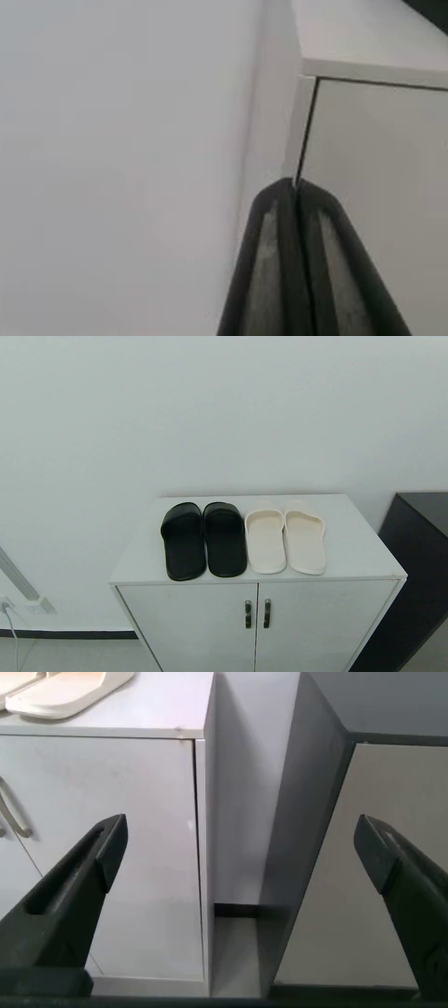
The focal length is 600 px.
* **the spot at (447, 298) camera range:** 36.9cm.
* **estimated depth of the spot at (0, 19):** 53.4cm.
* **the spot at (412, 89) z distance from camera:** 27.9cm.
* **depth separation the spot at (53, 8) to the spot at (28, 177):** 9.7cm.
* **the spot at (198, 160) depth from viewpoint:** 61.0cm.
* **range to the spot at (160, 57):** 55.1cm.
